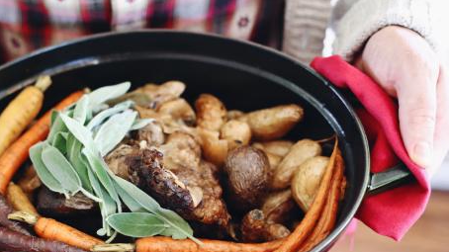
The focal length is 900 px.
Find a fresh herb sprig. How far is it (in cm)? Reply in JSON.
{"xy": [93, 173], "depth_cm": 62.3}
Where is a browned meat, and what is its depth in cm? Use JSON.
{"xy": [174, 178], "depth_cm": 59.7}
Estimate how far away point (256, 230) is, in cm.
61.5
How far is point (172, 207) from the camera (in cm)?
60.3
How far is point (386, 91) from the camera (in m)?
0.639
